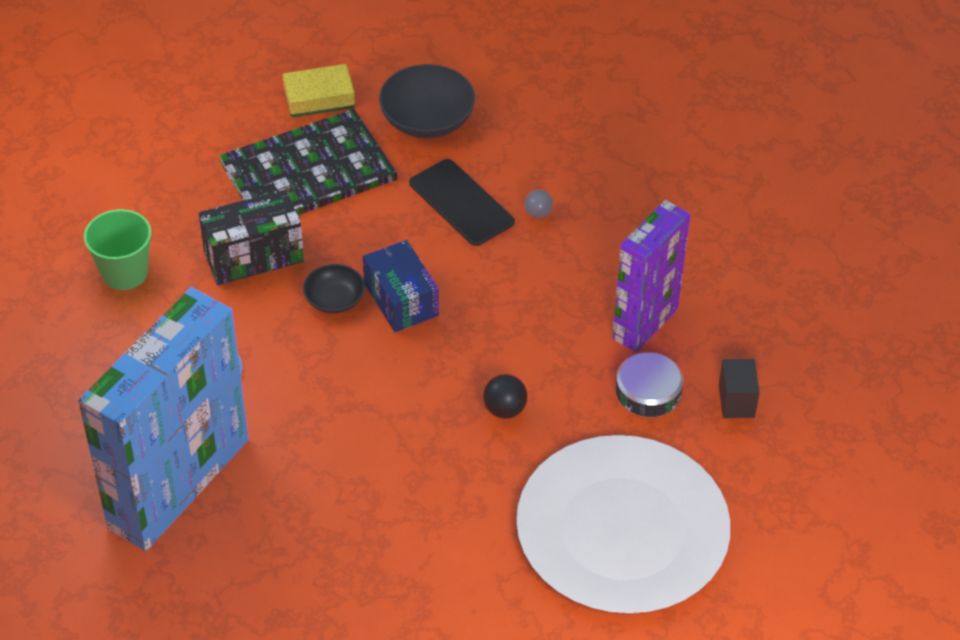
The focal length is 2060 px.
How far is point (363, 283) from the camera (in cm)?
273.9
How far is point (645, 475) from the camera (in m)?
2.564
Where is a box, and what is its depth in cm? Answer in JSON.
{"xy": [650, 275], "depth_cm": 259.4}
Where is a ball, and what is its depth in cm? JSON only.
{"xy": [505, 396], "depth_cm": 258.5}
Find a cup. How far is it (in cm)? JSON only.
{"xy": [120, 247], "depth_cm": 278.2}
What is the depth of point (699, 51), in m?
3.068
